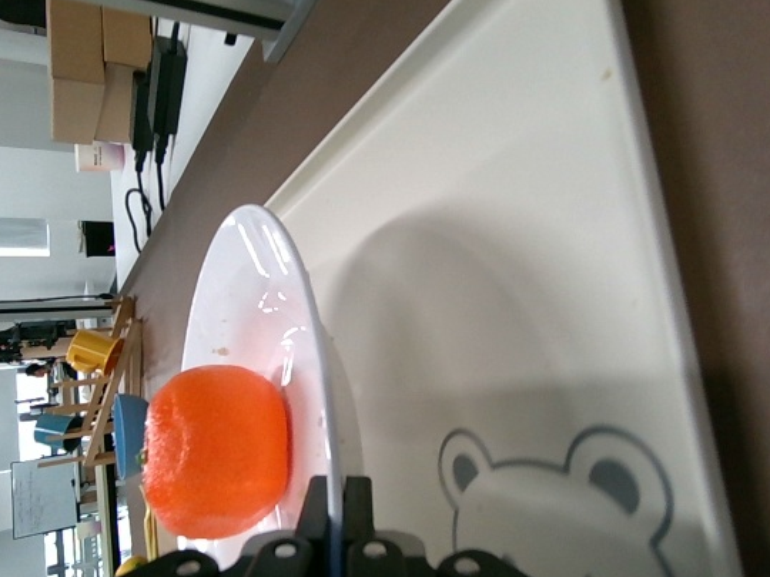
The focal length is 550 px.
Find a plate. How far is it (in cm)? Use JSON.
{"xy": [255, 321], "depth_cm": 24.6}
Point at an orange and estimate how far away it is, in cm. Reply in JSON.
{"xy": [217, 425], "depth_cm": 21.3}
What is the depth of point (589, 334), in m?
0.169
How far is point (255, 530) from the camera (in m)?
0.239
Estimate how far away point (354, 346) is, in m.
0.291
